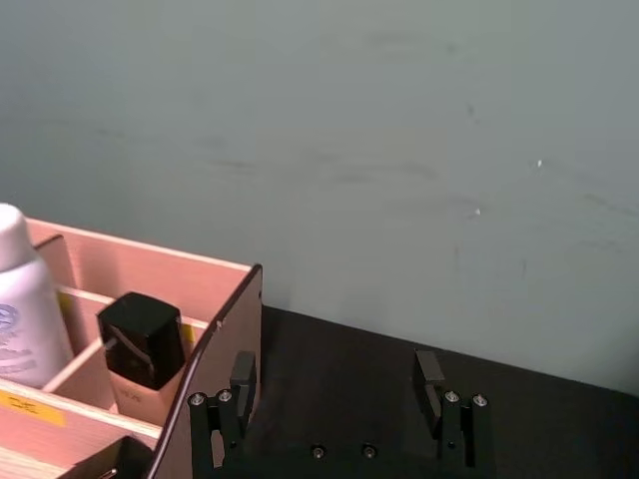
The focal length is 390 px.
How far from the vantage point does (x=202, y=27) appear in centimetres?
34.5

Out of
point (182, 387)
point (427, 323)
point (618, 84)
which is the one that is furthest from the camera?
point (427, 323)

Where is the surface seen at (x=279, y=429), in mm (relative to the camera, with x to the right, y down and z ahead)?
(-31, 153, 316)

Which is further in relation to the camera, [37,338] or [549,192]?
[549,192]

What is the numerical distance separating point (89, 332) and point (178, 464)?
11.9 cm

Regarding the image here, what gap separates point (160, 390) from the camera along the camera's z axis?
0.219 m

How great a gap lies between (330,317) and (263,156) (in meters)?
0.197

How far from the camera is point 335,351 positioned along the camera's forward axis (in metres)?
0.397

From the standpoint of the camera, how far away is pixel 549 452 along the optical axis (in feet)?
1.058

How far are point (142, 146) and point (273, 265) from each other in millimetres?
190

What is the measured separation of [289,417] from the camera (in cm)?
32.5

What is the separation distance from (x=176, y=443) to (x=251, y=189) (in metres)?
0.263

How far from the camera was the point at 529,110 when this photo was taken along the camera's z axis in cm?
30.8

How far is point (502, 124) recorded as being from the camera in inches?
12.50

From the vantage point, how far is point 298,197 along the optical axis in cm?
39.6

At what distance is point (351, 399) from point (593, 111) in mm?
304

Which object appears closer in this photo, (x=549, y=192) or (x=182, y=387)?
(x=182, y=387)

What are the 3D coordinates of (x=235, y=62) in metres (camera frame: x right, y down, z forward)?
(-0.074, -0.160, 0.352)

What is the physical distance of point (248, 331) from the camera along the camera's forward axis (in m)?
0.273

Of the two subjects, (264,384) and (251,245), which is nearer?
(264,384)

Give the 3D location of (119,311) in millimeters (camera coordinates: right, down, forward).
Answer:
(-106, 39, 209)

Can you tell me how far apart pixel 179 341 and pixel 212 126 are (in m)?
0.236

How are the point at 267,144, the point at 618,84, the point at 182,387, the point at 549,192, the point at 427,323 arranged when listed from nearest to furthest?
the point at 182,387 < the point at 618,84 < the point at 549,192 < the point at 267,144 < the point at 427,323
